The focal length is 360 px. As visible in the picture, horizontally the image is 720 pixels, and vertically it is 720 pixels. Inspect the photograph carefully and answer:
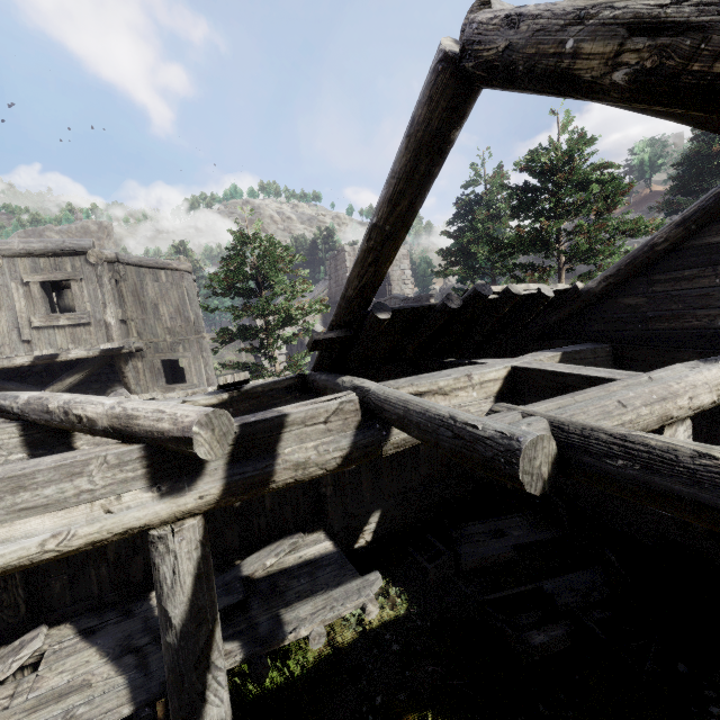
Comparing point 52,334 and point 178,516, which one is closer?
point 178,516

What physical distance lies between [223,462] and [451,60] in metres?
4.01

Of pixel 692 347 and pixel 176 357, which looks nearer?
pixel 692 347

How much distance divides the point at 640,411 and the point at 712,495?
1.39 m

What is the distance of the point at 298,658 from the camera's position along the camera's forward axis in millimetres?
5633

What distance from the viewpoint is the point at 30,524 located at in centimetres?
301

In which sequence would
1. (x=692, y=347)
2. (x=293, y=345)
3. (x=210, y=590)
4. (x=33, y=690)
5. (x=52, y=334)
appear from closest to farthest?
(x=210, y=590) → (x=33, y=690) → (x=692, y=347) → (x=52, y=334) → (x=293, y=345)

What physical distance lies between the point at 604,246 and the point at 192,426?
12801 mm

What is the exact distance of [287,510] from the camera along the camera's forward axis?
6707mm

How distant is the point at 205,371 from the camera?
13609 mm

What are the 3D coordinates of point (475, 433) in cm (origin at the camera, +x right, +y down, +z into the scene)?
(88, 56, 275)

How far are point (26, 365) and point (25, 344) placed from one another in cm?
55

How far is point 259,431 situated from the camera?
3.80 meters

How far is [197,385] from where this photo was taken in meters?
13.5

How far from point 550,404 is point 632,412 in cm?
64

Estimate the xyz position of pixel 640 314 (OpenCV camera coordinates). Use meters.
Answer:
(4.66, -0.76, 5.98)

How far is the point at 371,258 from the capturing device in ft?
13.9

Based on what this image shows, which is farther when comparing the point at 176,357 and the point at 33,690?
the point at 176,357

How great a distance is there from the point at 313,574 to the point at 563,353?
5.30 meters

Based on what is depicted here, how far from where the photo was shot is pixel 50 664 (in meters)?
4.62

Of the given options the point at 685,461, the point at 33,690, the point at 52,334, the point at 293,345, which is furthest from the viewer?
the point at 293,345

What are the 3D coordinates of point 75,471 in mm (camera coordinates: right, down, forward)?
(-2487, 980, 3152)

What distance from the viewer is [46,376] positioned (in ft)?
38.0
